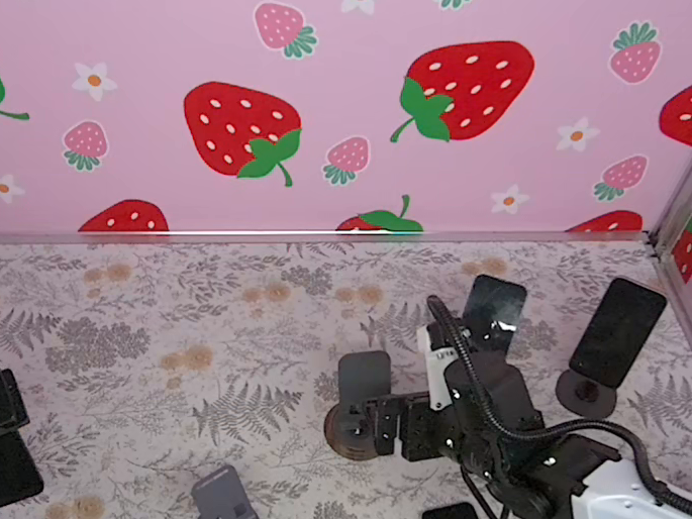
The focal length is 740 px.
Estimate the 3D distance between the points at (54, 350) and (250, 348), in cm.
29.0
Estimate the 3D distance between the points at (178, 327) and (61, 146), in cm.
33.2
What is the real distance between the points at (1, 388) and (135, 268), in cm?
48.1
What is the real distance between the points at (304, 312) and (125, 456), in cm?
34.7
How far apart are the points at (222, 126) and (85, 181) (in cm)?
24.5
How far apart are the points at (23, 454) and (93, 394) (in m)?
0.24
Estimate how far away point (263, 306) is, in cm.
114.7
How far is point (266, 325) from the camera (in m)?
1.12
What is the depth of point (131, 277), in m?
1.18
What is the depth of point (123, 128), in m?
1.11
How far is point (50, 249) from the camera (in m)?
1.22
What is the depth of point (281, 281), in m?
1.18
